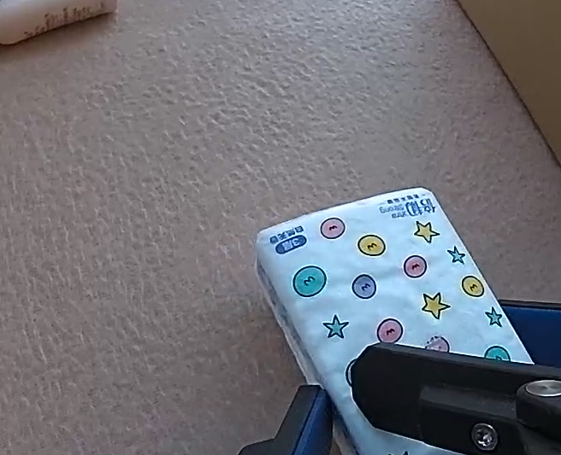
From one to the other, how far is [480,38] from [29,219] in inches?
8.85

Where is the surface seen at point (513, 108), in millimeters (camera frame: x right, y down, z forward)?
(106, -58, 225)

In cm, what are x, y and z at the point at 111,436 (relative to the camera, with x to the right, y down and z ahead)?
(-4.9, 5.5, 13.2)

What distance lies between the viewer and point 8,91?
0.18 m

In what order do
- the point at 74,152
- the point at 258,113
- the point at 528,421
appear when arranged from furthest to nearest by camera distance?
1. the point at 258,113
2. the point at 74,152
3. the point at 528,421

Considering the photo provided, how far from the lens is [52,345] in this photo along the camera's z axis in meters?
0.14

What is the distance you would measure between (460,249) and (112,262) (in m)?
0.10

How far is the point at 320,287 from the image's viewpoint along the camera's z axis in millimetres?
123

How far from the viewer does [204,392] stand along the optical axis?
5.63 inches

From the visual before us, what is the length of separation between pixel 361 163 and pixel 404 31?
0.09 metres

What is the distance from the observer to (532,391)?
6.8 cm

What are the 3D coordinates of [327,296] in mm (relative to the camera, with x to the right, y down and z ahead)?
(11, 16, 122)

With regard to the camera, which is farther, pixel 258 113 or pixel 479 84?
pixel 479 84

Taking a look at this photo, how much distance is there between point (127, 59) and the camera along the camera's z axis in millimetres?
198

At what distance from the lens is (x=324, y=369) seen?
0.11 metres

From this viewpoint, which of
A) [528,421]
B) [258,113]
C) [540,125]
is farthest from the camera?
[540,125]

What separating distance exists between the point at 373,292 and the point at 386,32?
0.16 m

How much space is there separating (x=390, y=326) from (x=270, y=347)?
4.6cm

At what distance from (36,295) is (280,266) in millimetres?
79

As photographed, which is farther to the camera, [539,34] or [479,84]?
[479,84]

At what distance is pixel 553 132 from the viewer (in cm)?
21.0

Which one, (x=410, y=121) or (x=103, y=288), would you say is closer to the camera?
(x=103, y=288)

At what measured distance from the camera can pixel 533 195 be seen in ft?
0.66
